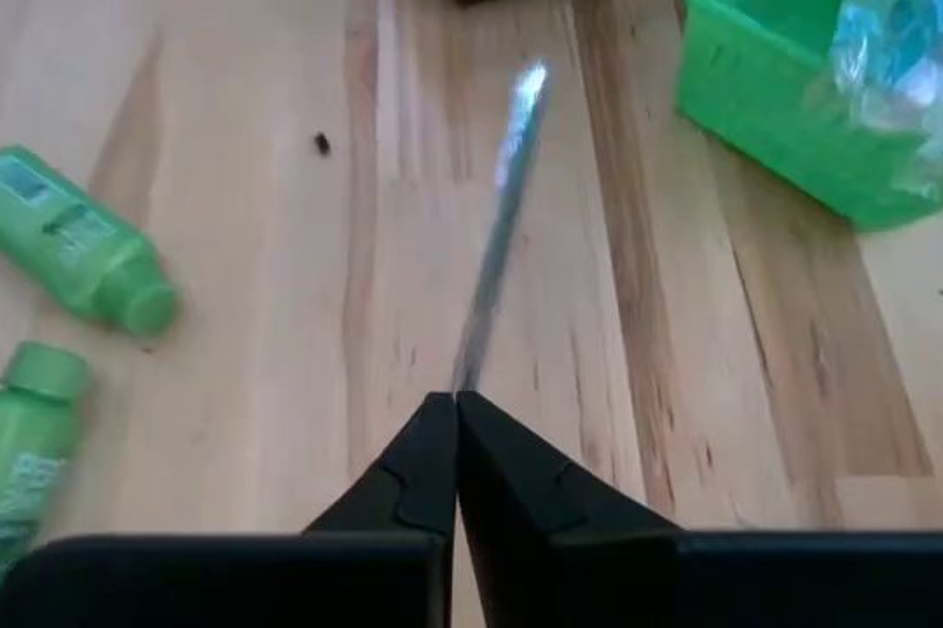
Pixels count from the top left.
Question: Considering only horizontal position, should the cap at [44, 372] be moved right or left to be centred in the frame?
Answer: right

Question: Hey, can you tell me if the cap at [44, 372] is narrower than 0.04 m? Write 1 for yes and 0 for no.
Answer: 1

